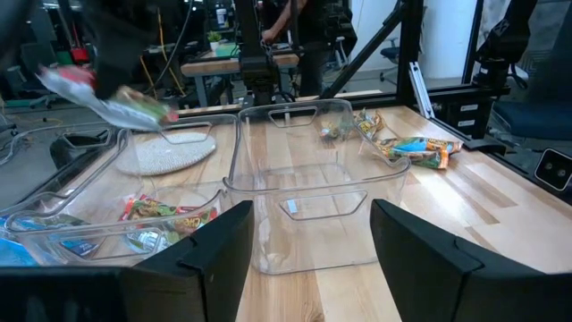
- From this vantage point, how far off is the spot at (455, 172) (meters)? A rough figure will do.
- 0.44 m
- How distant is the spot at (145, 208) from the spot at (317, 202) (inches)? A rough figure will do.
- 10 in
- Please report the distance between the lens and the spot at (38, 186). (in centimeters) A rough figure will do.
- 53 cm
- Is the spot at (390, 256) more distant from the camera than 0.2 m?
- no
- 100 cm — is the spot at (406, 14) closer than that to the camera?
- yes
